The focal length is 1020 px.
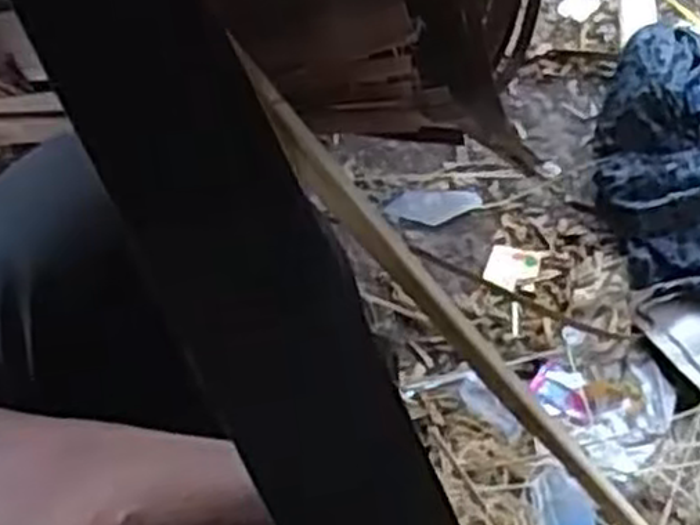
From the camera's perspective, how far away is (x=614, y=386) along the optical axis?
4.198 ft

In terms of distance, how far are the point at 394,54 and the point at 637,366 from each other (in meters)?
0.765

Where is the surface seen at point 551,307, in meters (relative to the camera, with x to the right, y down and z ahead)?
(0.271, 0.061, 1.356)

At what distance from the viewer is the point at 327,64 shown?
0.672 m

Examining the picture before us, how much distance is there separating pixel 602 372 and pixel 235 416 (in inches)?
46.38

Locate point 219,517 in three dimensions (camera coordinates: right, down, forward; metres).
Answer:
(-0.024, 0.048, 0.204)

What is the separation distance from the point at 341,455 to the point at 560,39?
5.206 ft

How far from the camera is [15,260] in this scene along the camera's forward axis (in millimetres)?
294

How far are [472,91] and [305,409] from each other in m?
0.750

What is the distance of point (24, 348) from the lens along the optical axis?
281 millimetres

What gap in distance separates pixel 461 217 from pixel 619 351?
30.9cm

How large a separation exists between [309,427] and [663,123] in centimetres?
130.4

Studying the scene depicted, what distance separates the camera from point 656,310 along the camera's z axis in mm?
1318

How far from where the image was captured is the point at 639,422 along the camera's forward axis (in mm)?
1248

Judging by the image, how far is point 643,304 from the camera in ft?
4.356

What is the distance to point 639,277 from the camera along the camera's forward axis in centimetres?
135.0

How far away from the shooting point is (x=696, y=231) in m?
1.324

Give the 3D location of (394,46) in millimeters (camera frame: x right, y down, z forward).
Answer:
(29, -140, 654)
